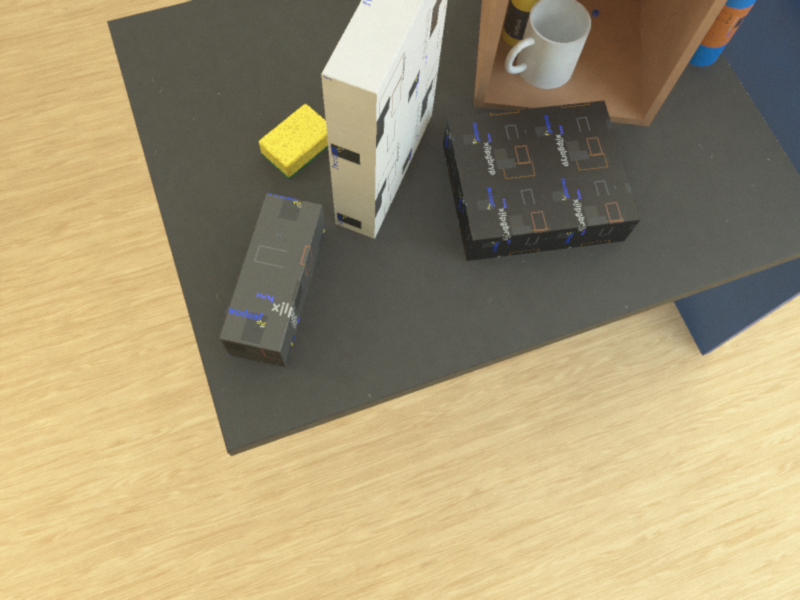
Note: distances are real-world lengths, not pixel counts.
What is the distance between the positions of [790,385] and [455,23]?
108.1 centimetres

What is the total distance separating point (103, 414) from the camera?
1.467 metres

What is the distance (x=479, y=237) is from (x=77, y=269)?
3.521 ft

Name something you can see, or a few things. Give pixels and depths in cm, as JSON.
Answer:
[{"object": "box", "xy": [538, 180], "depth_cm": 90.2}]

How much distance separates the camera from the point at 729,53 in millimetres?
1192

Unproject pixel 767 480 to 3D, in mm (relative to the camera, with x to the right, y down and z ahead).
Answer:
(756, 371, 1473)

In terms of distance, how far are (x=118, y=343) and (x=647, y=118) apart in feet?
3.715

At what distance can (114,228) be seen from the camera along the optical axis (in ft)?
5.304

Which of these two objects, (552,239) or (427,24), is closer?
(427,24)

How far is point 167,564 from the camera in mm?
1370

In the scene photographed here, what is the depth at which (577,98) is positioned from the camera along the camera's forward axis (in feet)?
3.318

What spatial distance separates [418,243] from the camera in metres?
0.934

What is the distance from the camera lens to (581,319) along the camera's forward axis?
90.6 cm

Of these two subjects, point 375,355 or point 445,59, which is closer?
point 375,355

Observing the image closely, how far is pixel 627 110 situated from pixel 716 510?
0.880 meters

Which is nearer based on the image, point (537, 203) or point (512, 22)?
point (537, 203)

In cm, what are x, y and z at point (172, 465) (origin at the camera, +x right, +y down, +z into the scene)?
(-45.6, 33.2, 143.6)

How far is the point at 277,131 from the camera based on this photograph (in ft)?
3.108
